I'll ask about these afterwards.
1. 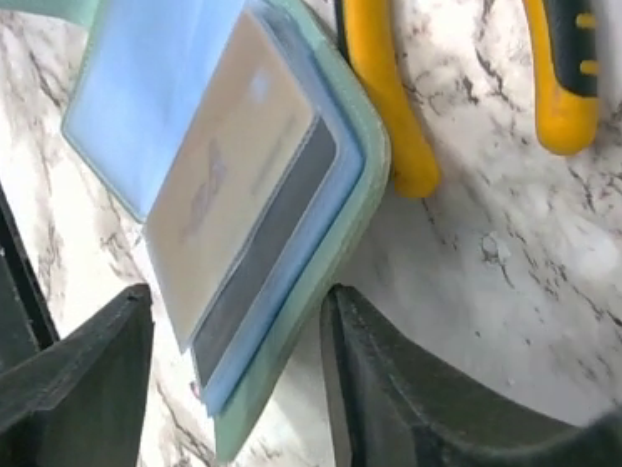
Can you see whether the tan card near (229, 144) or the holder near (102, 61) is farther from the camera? The holder.
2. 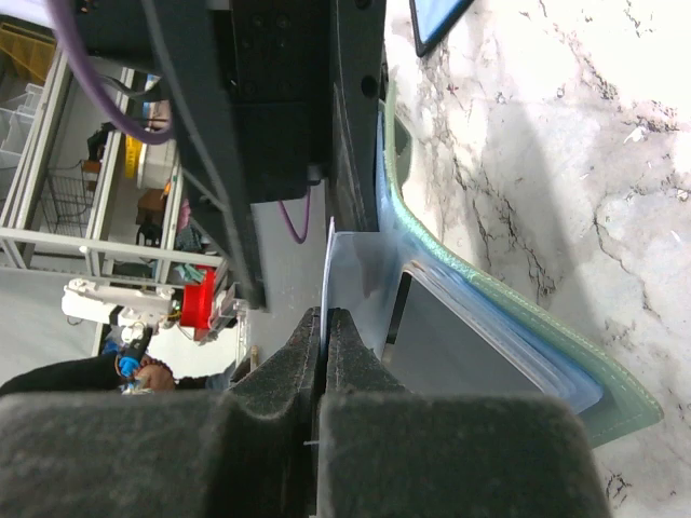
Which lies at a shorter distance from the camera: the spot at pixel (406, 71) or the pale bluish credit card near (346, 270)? The pale bluish credit card near (346, 270).
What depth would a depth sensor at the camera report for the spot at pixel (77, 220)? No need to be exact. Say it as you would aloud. Two hundred sixteen centimetres.
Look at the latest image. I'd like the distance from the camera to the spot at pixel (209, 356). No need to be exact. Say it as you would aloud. One hundred twenty-three centimetres.
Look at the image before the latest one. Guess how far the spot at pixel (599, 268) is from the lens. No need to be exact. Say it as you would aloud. Fifteen centimetres.
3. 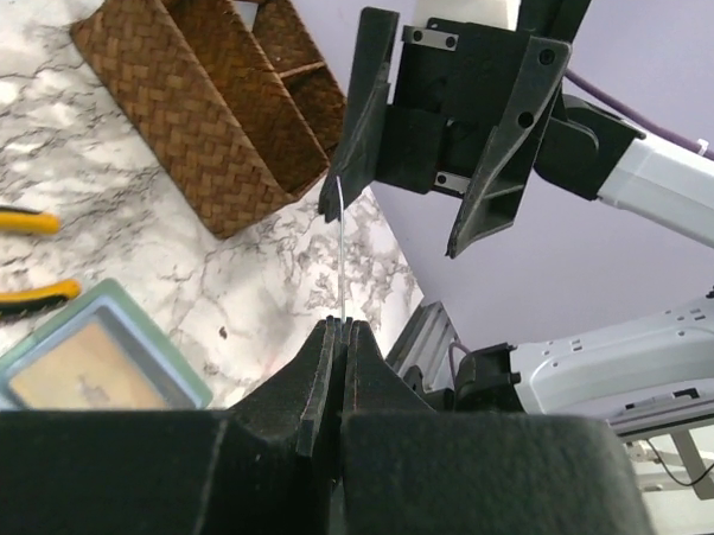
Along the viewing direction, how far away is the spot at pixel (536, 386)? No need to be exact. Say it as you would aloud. Forty-four centimetres.
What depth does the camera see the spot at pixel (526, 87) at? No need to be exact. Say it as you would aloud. Twenty-three centimetres.
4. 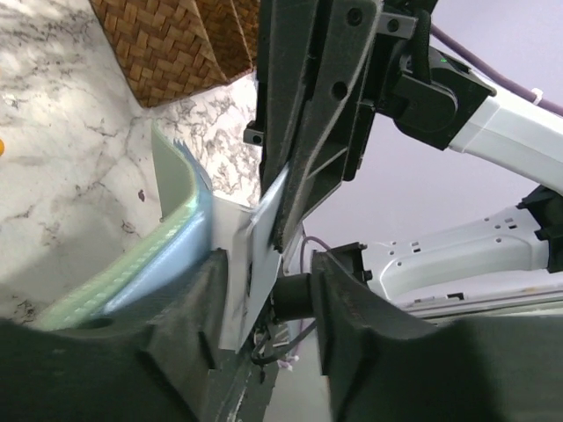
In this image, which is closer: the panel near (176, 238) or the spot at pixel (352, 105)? The panel near (176, 238).
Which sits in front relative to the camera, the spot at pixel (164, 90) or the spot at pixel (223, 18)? The spot at pixel (164, 90).
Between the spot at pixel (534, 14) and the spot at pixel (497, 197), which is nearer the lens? The spot at pixel (534, 14).
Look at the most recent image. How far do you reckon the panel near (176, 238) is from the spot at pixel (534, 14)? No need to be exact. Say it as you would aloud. Seventy-four centimetres.
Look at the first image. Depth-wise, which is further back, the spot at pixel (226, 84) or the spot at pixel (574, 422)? The spot at pixel (226, 84).
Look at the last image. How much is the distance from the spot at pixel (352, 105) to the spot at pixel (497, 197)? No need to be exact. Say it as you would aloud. Sixty-three centimetres.
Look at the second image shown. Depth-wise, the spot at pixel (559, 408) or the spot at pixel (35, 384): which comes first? The spot at pixel (559, 408).
